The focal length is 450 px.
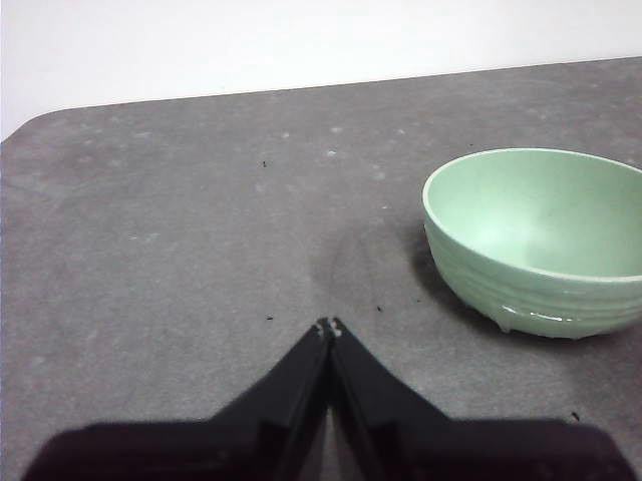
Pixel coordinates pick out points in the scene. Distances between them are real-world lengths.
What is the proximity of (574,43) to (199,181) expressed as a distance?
683 millimetres

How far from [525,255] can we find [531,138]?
0.255m

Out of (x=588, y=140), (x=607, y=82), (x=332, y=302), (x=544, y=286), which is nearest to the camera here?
(x=544, y=286)

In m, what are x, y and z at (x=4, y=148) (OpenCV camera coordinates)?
(-0.420, -0.120, 0.592)

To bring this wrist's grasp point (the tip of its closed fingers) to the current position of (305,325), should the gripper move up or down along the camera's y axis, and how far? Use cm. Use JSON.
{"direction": "down", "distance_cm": 2.8}

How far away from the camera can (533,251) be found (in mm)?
328

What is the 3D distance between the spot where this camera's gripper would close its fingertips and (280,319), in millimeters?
176

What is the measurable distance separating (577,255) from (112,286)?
1.089ft

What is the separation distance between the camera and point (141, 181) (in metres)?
0.484

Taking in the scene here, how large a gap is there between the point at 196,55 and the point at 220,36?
48mm

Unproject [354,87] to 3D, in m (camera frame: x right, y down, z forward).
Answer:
(0.042, -0.248, 0.735)

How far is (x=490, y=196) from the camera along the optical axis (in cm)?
33.0

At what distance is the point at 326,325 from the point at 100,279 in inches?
11.13

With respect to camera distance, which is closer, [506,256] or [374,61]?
[506,256]

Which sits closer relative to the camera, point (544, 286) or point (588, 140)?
point (544, 286)

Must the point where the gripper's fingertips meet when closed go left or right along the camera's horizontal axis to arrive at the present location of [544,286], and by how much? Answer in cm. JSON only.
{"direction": "right", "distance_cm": 10.2}

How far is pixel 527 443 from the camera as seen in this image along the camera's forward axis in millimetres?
54

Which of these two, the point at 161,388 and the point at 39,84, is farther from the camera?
the point at 39,84

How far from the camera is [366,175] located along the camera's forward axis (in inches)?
18.60

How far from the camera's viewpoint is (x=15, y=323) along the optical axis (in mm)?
312

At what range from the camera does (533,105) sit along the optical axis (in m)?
0.617

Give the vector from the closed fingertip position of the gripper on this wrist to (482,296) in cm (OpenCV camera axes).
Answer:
(8.5, 0.4, 12.0)

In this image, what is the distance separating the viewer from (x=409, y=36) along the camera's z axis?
0.734 metres

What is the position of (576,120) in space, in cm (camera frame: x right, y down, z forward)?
(30.5, -14.9, 56.4)

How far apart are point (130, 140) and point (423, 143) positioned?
14.52 inches

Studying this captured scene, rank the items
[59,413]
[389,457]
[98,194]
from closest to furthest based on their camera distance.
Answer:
1. [389,457]
2. [59,413]
3. [98,194]

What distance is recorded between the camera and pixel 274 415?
0.080 meters
